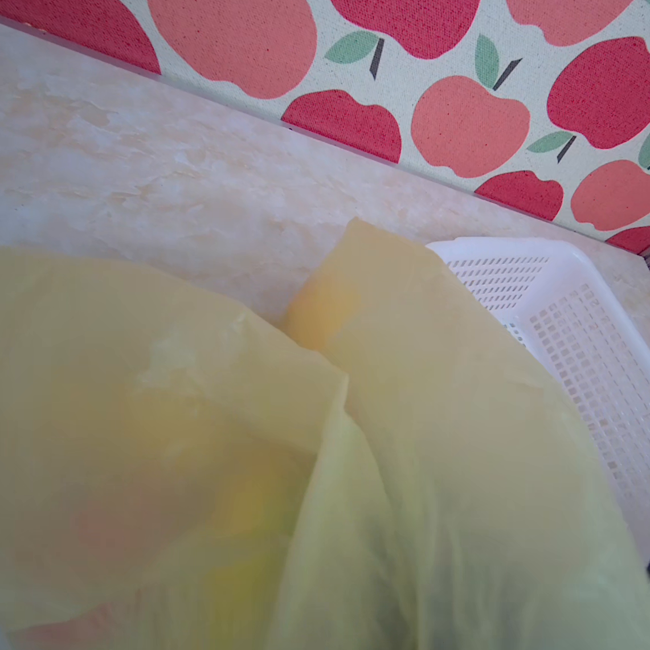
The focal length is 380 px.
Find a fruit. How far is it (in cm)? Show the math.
Location: (240, 31)
Edges: (166, 40), (316, 40)
Size in pixels = 316 - 166 = 150 px
Actual size ≈ 17.7 cm
Distance = focal length · actual size / size in pixels = 380 · 17.7 / 150 = 44.8 cm
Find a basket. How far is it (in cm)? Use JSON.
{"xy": [536, 282], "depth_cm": 48.3}
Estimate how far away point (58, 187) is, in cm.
33.9
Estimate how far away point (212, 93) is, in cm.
50.4
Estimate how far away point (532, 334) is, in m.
0.510
